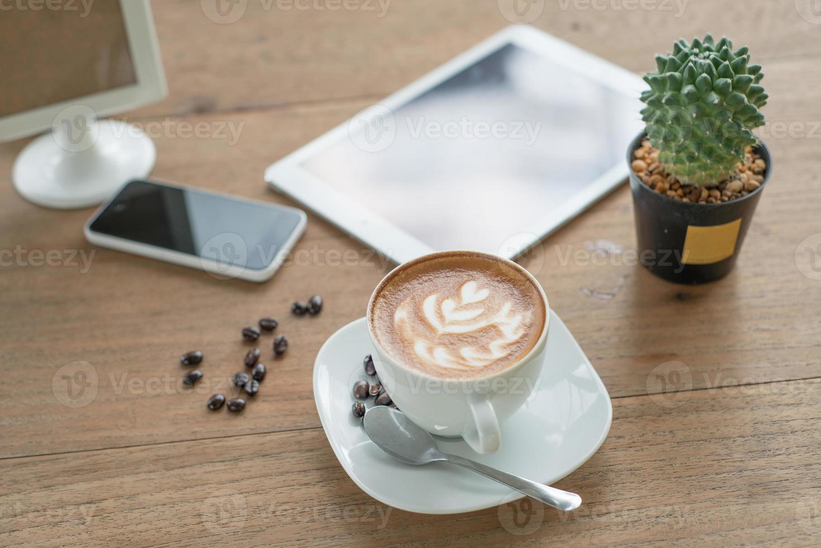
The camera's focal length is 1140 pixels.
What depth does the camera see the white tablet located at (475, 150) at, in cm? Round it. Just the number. 78
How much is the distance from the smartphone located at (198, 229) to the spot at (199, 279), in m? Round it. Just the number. 0.04
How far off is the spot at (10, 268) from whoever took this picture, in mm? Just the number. 729
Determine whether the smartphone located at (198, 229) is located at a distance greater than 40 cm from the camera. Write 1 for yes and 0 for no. 1
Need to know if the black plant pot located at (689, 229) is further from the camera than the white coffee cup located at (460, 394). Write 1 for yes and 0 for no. 1
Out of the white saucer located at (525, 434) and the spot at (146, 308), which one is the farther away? spot at (146, 308)
